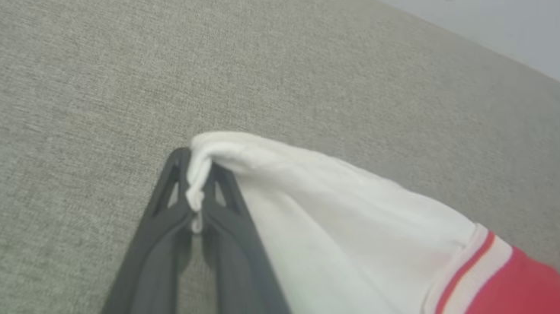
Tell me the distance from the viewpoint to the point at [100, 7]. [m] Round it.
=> 0.20 m.
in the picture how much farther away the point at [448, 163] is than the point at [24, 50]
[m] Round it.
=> It's 0.09 m deeper.
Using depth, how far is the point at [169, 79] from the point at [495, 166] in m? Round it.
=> Around 0.22 m, point to point.
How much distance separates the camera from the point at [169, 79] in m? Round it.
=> Estimated at 0.19 m.
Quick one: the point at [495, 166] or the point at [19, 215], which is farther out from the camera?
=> The point at [495, 166] is the more distant one.
